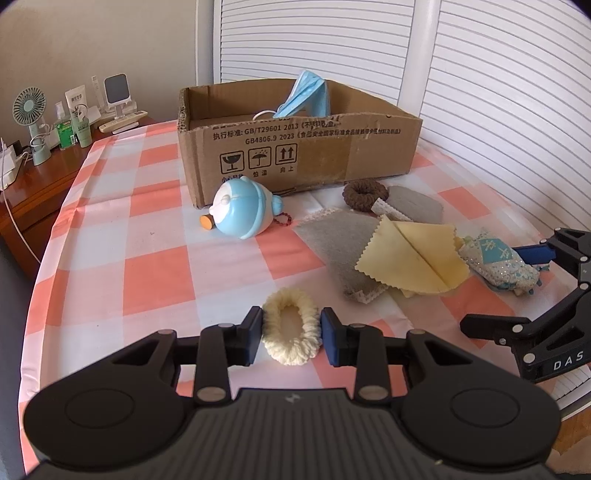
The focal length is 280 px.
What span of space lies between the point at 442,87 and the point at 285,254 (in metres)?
0.45

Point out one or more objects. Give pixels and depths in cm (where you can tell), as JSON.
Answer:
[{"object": "cream scrunchie", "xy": [292, 329], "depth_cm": 15.3}, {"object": "brown scrunchie", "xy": [364, 194]}, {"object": "light blue round toy", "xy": [240, 211], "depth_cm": 19.2}, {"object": "cardboard box", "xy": [296, 148], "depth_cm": 23.5}, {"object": "checked tablecloth", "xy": [148, 229], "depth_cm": 22.3}, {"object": "blue face mask", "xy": [307, 96], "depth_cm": 31.9}]

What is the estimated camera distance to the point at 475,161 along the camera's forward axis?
423mm

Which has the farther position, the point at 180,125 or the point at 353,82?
the point at 353,82

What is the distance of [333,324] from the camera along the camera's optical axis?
0.378ft

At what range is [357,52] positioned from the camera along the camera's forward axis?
0.50 metres

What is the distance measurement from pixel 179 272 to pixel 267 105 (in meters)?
0.35

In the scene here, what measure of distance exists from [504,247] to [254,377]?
221 mm

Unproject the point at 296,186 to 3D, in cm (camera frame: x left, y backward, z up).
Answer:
(-0.3, -26.5, 6.0)

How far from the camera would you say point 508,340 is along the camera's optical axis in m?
0.12

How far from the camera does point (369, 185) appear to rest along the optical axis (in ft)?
0.89

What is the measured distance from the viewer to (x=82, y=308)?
157mm

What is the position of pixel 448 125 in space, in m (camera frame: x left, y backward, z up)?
(-0.295, -0.427, 0.233)

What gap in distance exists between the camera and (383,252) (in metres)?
0.18

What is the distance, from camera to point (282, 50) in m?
0.63

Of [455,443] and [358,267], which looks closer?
[455,443]

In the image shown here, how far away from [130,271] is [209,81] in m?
0.99
